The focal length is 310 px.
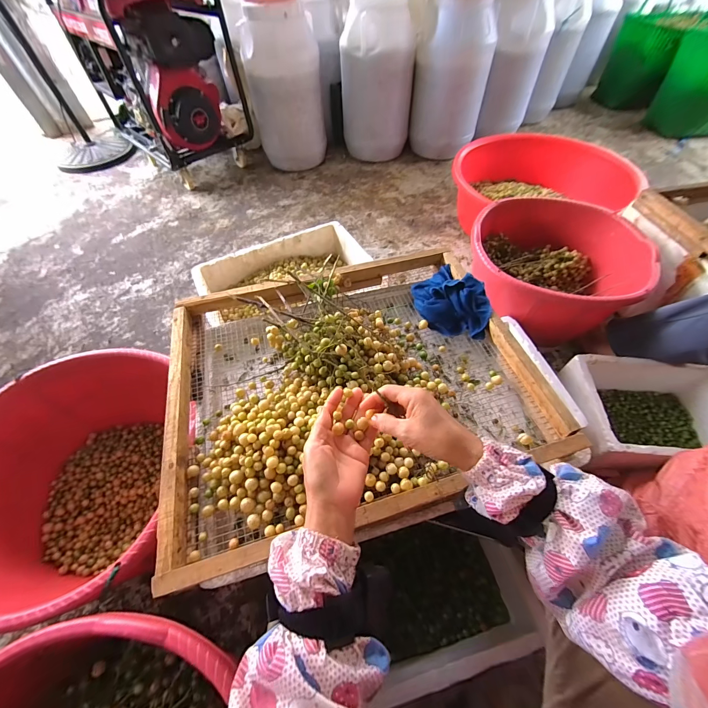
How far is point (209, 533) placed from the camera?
42.0cm

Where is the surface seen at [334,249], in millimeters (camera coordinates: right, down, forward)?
(-65, -346, 1013)

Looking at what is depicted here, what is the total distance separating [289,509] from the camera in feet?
1.336

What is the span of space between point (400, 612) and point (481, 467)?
18.26 inches

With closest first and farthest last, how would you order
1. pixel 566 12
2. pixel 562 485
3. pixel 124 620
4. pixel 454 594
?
pixel 562 485 < pixel 124 620 < pixel 454 594 < pixel 566 12

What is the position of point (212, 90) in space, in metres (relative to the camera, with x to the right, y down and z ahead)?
(-0.589, -1.101, 1.277)

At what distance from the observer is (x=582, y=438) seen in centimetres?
43.8

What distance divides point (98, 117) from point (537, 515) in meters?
2.760

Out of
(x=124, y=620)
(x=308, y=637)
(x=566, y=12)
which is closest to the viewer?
(x=308, y=637)

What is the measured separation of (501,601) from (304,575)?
527 mm

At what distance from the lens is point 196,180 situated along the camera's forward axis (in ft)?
5.020

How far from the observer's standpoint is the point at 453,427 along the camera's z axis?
31.7 cm

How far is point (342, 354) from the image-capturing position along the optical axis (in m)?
0.505

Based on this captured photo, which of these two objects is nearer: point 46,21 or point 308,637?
point 308,637

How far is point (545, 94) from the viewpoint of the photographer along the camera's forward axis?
1608mm

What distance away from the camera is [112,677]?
455 millimetres

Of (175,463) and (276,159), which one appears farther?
(276,159)

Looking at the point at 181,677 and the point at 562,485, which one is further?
the point at 181,677

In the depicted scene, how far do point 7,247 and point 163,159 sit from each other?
29.19 inches

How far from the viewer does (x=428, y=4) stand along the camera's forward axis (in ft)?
3.945

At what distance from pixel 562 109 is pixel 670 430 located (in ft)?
6.363

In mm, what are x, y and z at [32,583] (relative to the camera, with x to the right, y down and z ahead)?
(-649, 462, 617)

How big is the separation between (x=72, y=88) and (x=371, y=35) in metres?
1.692
